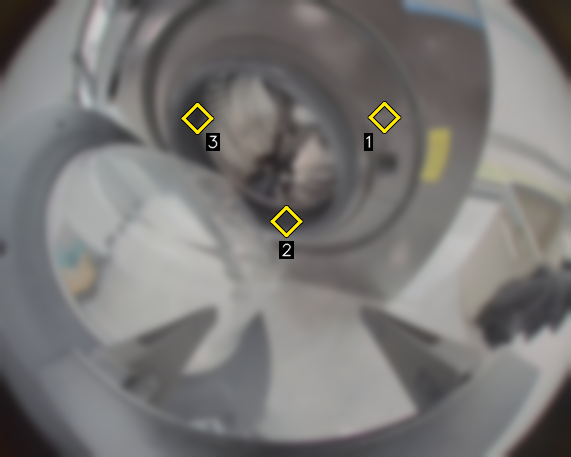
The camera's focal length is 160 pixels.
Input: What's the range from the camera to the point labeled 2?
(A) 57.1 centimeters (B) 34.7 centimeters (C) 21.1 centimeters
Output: (B)
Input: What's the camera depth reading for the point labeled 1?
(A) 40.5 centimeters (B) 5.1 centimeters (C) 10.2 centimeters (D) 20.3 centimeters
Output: (C)
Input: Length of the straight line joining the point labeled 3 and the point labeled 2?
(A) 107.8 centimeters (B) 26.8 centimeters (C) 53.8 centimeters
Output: (B)
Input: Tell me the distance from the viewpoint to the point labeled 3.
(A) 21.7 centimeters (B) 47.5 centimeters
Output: (A)
